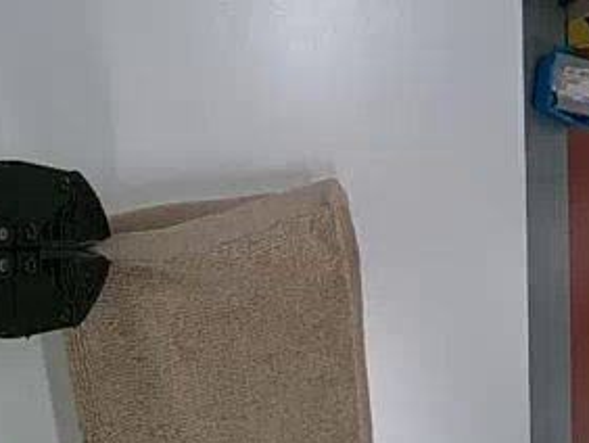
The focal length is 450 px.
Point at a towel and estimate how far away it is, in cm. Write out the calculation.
Location: (237, 366)
Endpoints: (69, 363), (361, 339)
Size in pixels = sqrt((361 - 69)**2 + (363 - 339)**2) = 293 px
Real size ~ 17.1 cm
Distance = focal length * real size / size in pixels = 450 * 17.1 / 293 = 26.3 cm
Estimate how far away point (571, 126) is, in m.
1.718
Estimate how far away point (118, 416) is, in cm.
22.2
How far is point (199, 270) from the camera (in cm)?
23.2
